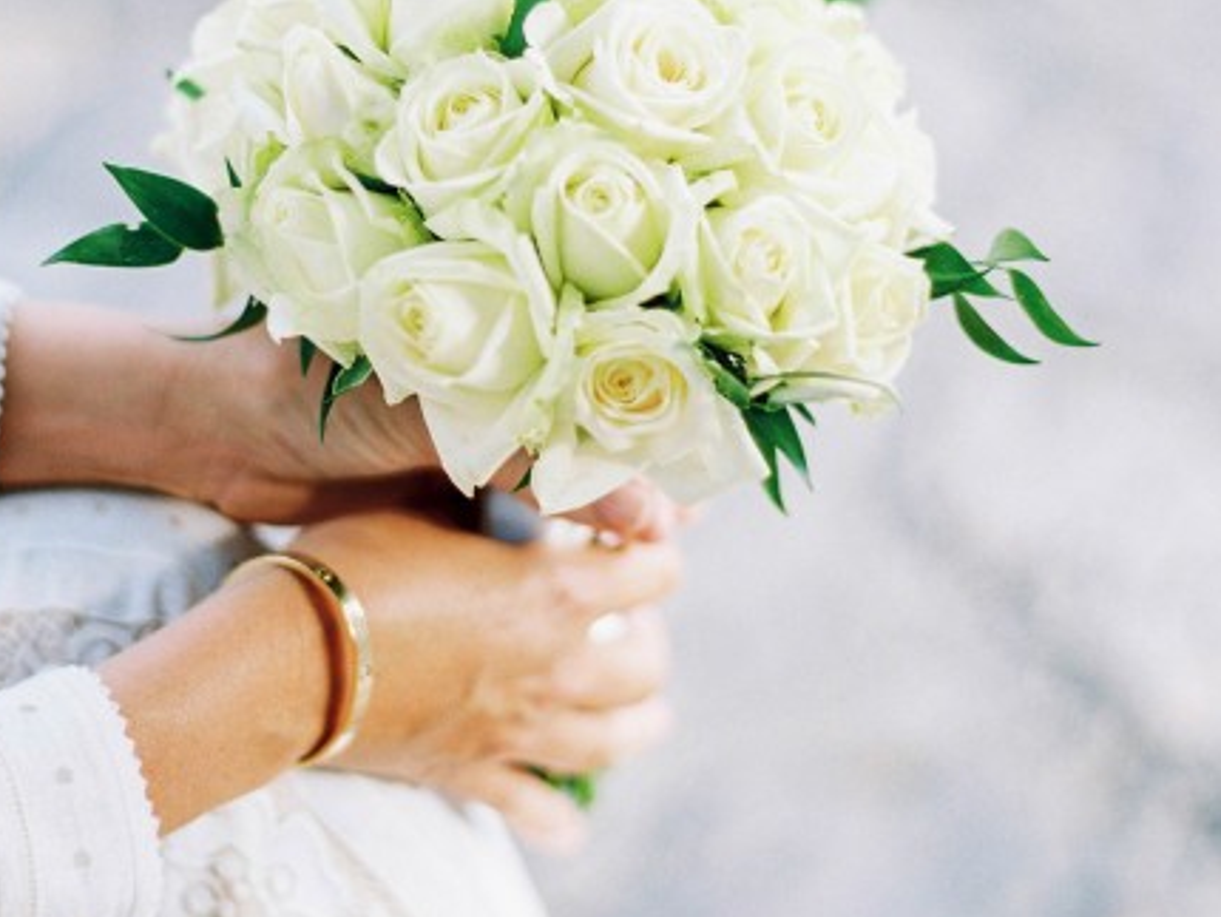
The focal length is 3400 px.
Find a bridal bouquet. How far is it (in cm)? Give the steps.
Pixel: (569, 174)
Edge pixels: (177, 72), (1080, 344)
Size in pixels = sqrt((1080 - 177)**2 + (344 - 72)**2) = 943 px
Actual size ~ 26.7 cm
Depth = focal length * actual size / size in pixels = 3400 * 26.7 / 943 = 96.3 cm
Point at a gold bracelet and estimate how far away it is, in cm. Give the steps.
Pixel: (345, 651)
Edge pixels: (302, 555), (353, 742)
Size in pixels = sqrt((353 - 302)**2 + (742 - 555)**2) = 194 px
Actual size ~ 5.9 cm
Depth = focal length * actual size / size in pixels = 3400 * 5.9 / 194 = 103.4 cm
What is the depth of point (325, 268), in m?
0.964
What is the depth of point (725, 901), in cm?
136.3
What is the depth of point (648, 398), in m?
0.948
